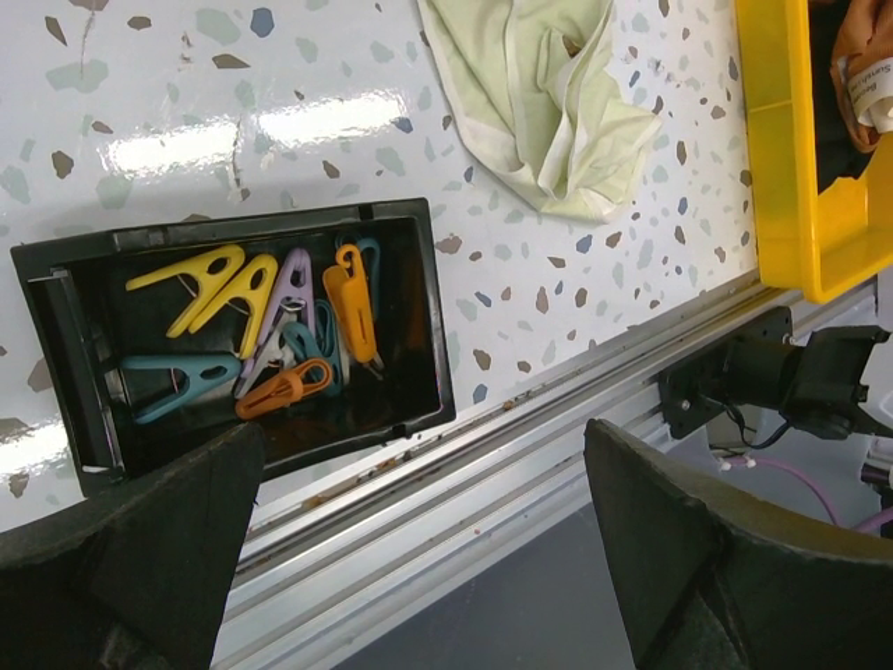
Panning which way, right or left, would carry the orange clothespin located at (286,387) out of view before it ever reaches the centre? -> right
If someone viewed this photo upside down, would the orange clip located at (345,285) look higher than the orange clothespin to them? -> no
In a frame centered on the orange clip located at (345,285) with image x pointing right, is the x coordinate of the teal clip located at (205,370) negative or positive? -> negative
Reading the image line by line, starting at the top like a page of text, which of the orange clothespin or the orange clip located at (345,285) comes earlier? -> the orange clip
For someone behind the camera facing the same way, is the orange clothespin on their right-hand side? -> no
